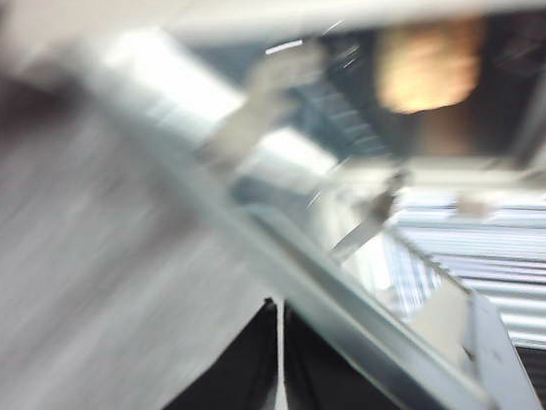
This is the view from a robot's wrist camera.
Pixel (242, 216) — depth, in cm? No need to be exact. 13 centimetres
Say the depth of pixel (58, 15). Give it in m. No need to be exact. 0.12 metres
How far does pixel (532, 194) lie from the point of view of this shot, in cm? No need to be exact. 32 centimetres
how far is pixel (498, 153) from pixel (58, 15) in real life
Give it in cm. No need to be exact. 30 centimetres
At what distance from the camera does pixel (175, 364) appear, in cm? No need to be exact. 26 centimetres
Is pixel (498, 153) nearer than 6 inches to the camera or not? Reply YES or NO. NO
